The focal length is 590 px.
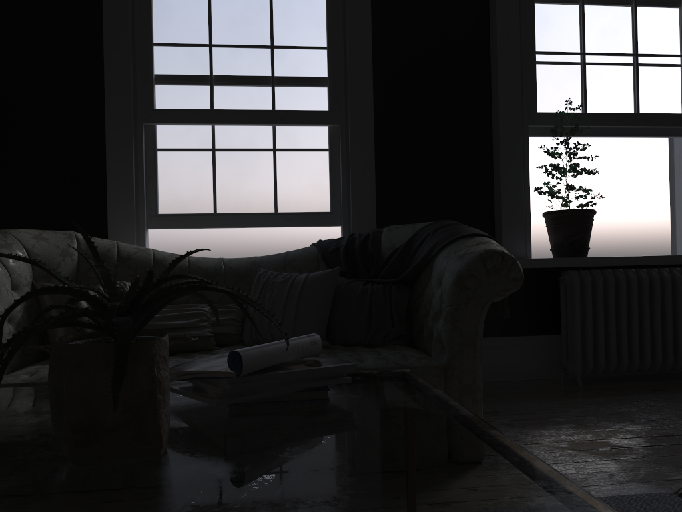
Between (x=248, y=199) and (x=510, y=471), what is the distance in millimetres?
3559

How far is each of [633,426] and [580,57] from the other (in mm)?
2788

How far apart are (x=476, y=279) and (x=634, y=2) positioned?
3203mm

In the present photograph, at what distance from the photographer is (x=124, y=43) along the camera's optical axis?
400cm

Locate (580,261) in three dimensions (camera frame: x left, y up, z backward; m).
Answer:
(-1.72, 0.05, -4.23)

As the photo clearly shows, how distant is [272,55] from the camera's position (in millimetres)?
4172

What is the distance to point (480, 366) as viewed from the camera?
2711 mm

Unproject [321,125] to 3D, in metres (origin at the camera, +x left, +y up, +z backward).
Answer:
(0.14, 1.02, -4.23)

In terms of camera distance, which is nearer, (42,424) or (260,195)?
(42,424)

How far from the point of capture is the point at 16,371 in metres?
2.66

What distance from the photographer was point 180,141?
13.6 ft

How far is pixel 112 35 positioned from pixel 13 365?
235 cm

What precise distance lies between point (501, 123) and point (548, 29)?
83 cm

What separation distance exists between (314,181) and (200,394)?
123 inches

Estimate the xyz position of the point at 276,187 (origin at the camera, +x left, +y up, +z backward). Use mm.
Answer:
(465, 573, -4225)

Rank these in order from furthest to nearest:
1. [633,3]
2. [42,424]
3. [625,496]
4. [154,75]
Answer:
[633,3] → [154,75] → [625,496] → [42,424]

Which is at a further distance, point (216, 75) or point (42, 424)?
point (216, 75)

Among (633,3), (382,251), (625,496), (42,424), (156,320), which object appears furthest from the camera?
(633,3)

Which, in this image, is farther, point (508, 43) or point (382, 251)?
point (508, 43)

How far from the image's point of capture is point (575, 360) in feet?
13.6

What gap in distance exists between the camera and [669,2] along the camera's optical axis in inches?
180

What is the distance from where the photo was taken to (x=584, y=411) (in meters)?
3.47

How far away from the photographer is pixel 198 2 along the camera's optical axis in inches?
162
